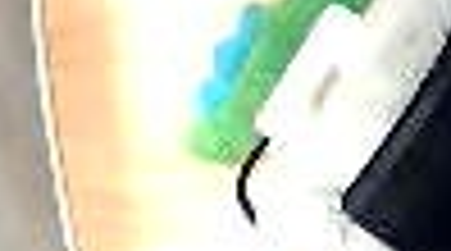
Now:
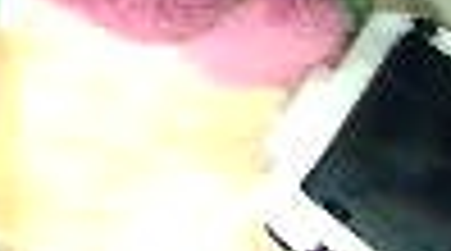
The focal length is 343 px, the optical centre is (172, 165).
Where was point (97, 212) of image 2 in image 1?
[221, 229]
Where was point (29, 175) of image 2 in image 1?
[131, 193]
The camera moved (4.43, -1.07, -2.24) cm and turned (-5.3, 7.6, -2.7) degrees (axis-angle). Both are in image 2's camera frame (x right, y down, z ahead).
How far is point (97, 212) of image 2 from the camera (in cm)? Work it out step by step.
Same point in image 1: (221, 229)
Lens distortion: small
With the camera's turn undone = (221, 229) rotated by (5.3, -7.6, 2.7) degrees = (173, 197)
Shift in x = 173 - 97 = 76 px
Pixels from centre = 173 - 172 = 1 px
Depth = (focal length * move right - pixels from centre * move ahead) / shift = (343 * 4.43 - 1 * (-2.24)) / 76 = (1519.49 - (-2.24)) / 76 = 1521.73 / 76 = 20.0 cm
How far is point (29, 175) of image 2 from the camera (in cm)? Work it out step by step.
Same point in image 1: (131, 193)
Lens distortion: too large to triangulate
Estimated depth ~ 22.0 cm
